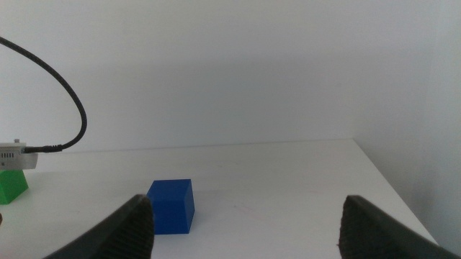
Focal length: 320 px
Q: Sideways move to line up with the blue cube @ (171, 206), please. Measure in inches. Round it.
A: 3 to the left
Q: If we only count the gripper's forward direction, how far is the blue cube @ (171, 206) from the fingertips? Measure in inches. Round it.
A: 9
